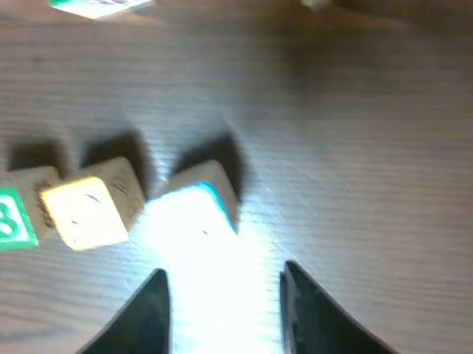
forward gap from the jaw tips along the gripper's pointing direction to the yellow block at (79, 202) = 4.7 centimetres.
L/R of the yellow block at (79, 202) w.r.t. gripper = Left.
